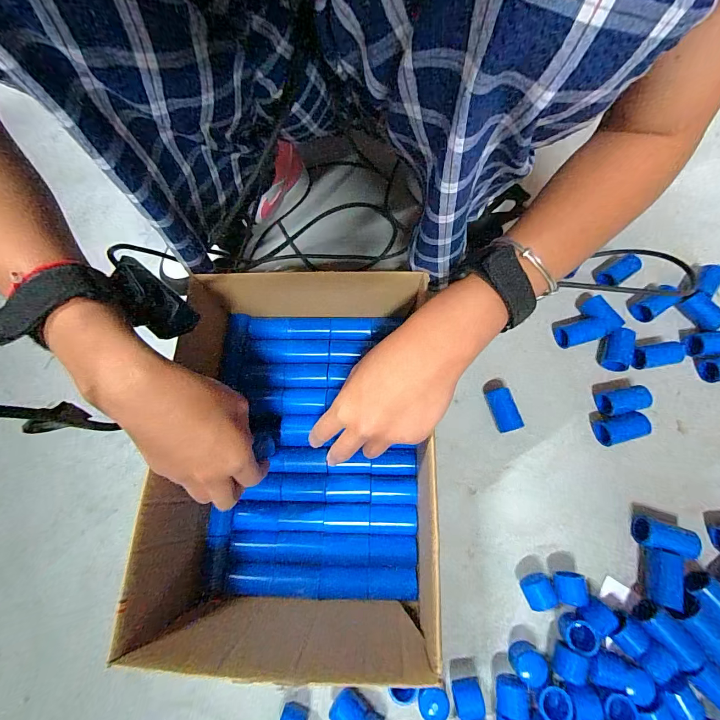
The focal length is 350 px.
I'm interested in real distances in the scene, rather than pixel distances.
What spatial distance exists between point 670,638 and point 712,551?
0.092 metres

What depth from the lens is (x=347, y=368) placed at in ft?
1.160

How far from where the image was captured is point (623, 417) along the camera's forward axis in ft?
1.180

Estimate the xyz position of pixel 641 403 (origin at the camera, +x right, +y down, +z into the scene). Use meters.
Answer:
(0.292, 0.045, 0.366)

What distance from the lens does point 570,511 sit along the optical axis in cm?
35.6

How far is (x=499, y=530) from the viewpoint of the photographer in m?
0.352

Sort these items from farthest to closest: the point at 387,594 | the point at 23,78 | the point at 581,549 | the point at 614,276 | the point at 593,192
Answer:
the point at 614,276, the point at 581,549, the point at 387,594, the point at 593,192, the point at 23,78

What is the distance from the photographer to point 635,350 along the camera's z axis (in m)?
0.391

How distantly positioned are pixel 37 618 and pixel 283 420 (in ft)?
1.025

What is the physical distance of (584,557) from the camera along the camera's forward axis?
1.117 feet

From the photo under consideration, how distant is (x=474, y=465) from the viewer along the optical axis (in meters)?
0.374

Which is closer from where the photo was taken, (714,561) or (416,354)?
(416,354)

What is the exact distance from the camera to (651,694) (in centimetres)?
28.9

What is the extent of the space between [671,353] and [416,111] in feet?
1.296

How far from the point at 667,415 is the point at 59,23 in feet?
1.806

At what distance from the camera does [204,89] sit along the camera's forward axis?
0.208 m

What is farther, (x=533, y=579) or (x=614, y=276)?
(x=614, y=276)

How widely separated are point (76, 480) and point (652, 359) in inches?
25.34

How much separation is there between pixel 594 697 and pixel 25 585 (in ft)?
1.753

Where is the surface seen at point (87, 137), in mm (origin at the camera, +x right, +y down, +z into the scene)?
(-142, -116, 184)

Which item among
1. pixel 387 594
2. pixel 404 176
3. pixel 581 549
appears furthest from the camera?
pixel 404 176

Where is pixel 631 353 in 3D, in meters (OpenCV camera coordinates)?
(0.298, -0.007, 0.387)

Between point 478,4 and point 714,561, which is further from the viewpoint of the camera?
point 714,561
